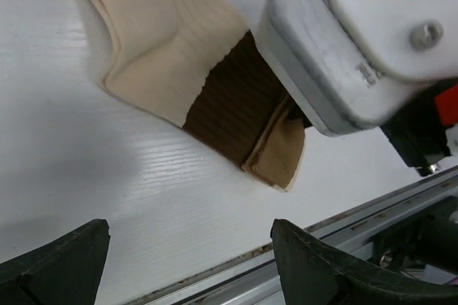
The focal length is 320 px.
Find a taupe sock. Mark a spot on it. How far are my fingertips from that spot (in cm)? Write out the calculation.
Where the fingertips would meet: at (189, 226), depth ≈ 14.9 cm
Taupe sock: at (188, 65), depth ≈ 20.0 cm
Ahead = object depth − fingertip depth = 20.0 − 14.9 = 5.1 cm
Right of the fingertips ≈ -0.3 cm
Down from the fingertips ≈ -9.6 cm
Total distance = √(ahead² + right² + down²) = √(5.1² + (-0.3)² + (-9.6)²) = 10.9 cm
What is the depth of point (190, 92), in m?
0.20
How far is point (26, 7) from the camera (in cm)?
14.9
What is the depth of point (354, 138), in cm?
31.2
